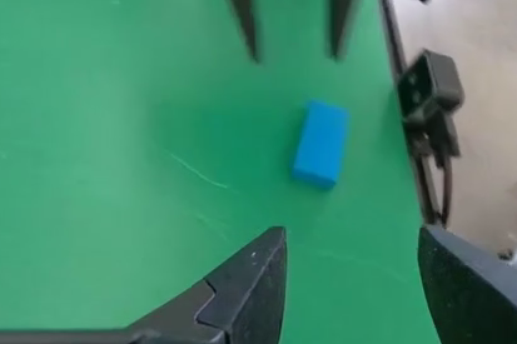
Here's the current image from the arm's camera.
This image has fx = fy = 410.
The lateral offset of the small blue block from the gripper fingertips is 7 millimetres left.
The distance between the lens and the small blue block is 270 millimetres.
